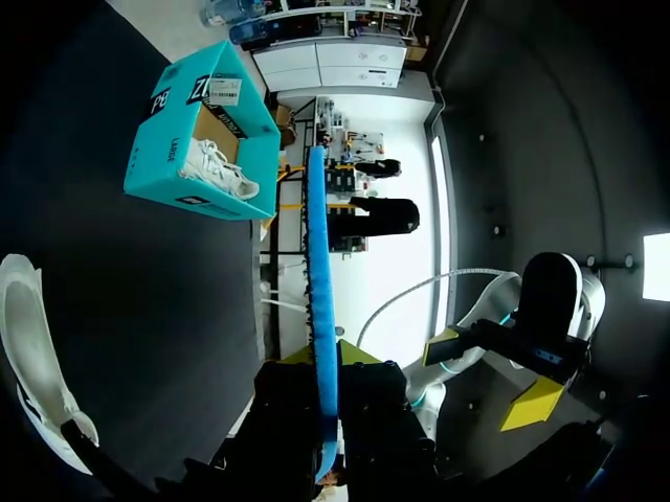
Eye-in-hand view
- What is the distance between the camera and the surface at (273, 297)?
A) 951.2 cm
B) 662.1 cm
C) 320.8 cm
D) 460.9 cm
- C)
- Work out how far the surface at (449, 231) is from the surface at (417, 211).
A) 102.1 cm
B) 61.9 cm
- A)
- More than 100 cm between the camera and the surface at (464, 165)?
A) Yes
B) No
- A)
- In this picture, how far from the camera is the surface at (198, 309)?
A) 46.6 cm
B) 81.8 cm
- A)
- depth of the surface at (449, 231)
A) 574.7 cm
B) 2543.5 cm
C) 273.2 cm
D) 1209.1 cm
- C)
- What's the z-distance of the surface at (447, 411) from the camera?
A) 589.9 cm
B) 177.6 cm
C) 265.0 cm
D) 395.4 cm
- C)
